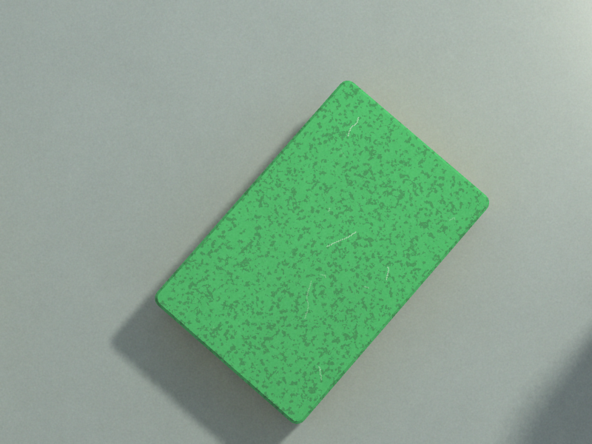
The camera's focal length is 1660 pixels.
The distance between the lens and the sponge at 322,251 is 61.1 cm.
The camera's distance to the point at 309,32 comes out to 65.1 cm.
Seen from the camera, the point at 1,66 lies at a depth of 65.0 cm.
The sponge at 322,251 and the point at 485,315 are 7.3 cm apart.
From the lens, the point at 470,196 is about 61.3 cm away.
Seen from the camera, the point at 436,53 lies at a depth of 65.0 cm.
